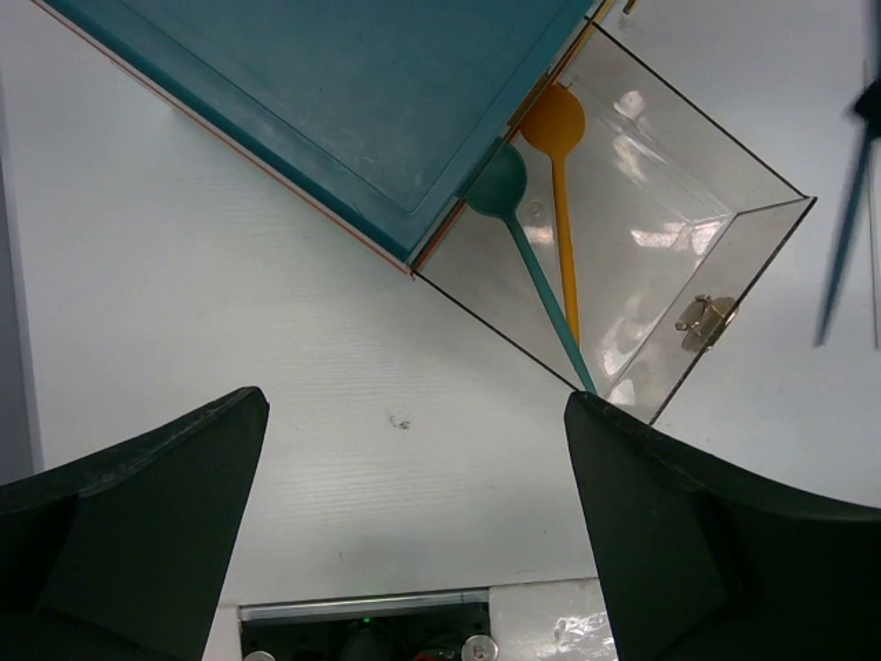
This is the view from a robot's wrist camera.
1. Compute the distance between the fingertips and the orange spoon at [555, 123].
9.3 inches
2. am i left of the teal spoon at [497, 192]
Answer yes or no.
yes
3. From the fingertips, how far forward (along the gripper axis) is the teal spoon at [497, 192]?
7.2 inches
